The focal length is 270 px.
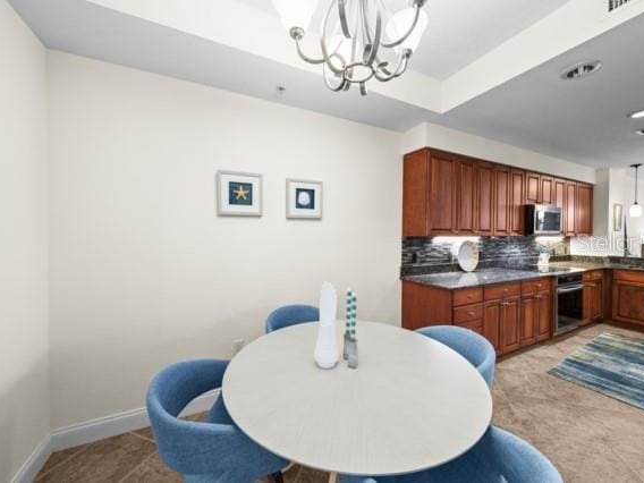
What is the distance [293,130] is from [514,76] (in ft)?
5.79

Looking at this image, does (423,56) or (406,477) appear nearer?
(406,477)

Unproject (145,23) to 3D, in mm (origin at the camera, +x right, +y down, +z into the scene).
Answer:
(-993, -1228, 1524)

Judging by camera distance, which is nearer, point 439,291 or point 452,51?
point 452,51

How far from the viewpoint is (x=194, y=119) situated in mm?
2100

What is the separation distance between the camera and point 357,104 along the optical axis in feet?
8.05

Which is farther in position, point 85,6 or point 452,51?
point 452,51

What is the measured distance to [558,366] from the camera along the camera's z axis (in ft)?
9.43

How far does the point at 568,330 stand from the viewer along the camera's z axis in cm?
364

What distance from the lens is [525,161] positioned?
146 inches

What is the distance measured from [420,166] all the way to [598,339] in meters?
3.38

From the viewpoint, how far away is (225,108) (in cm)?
220

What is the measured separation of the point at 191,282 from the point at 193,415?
104 cm

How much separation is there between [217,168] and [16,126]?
1077 millimetres

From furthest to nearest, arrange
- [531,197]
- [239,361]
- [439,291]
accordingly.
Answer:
[531,197] → [439,291] → [239,361]

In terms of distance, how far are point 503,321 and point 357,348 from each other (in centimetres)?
236

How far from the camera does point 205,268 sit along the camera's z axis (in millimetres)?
2152

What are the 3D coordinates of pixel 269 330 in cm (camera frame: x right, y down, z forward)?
(-37, 61, 187)

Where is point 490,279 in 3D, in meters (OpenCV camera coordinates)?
(1.83, 0.41, 2.97)

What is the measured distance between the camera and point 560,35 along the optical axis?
5.67 feet

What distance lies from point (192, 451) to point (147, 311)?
1.37m

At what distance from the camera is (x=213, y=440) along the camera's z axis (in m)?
0.92

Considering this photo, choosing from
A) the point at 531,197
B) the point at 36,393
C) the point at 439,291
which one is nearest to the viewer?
the point at 36,393
